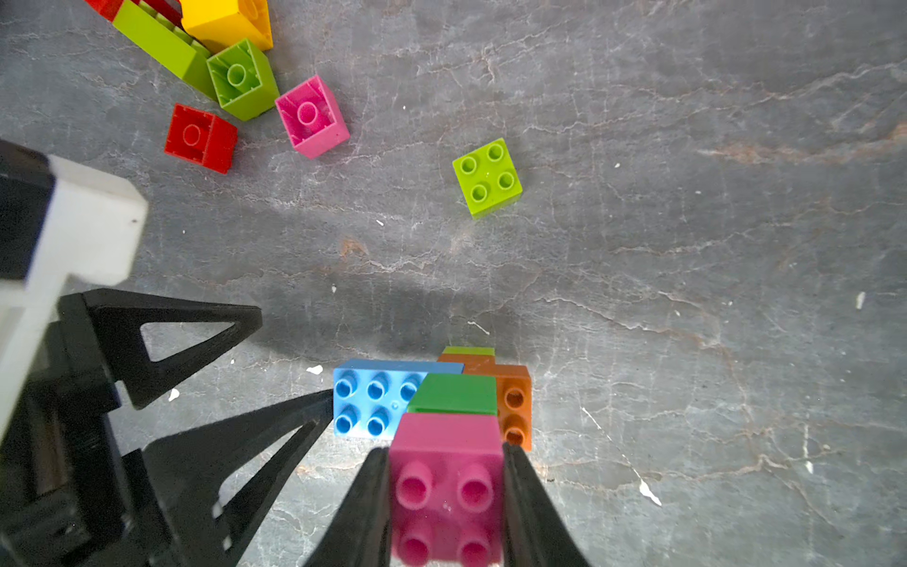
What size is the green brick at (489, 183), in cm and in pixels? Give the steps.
Real size ≈ 3.4 cm
Edge pixels: (476, 150), (499, 208)
Size in the image = √((499 - 476)² + (208 - 150)²) = 62 px
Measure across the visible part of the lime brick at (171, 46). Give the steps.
Real size ≈ 2.4 cm
Edge pixels: (160, 63), (183, 31)
Size in the image = √((183 - 160)² + (63 - 31)²) = 39 px
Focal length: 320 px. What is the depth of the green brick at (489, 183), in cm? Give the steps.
Distance from the camera = focal length × real size / size in the image = 320 × 3.4 / 62 = 17.5 cm
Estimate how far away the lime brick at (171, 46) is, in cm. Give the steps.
Distance from the camera = focal length × real size / size in the image = 320 × 2.4 / 39 = 19.7 cm
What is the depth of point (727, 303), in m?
0.182
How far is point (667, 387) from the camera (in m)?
0.187
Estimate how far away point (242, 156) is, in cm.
22.6
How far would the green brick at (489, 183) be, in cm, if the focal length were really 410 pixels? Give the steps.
Distance from the camera = focal length × real size / size in the image = 410 × 3.4 / 62 = 22.5 cm
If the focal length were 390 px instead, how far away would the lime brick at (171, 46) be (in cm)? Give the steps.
Distance from the camera = focal length × real size / size in the image = 390 × 2.4 / 39 = 24.0 cm
